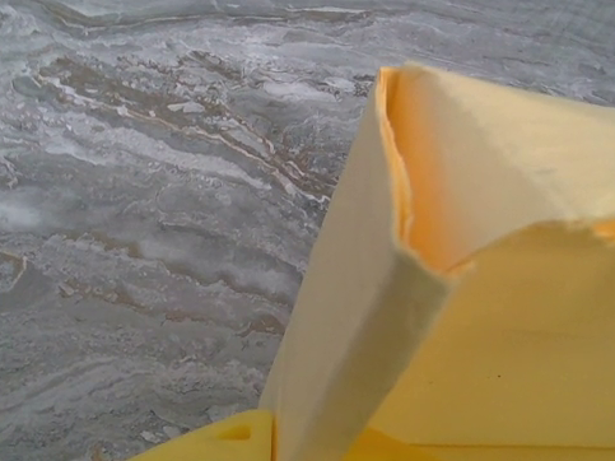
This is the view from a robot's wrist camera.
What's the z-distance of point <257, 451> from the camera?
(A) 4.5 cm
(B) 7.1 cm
(B) 7.1 cm
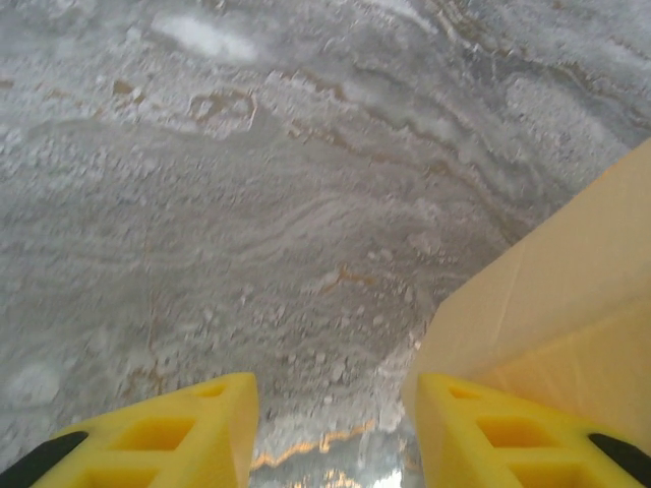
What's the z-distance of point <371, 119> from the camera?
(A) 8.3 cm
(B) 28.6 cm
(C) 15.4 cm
(C) 15.4 cm
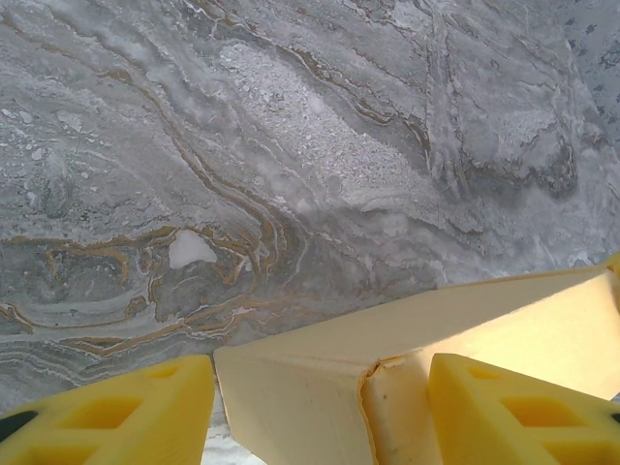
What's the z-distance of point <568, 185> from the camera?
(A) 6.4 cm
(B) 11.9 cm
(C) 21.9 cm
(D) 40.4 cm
(D) 40.4 cm
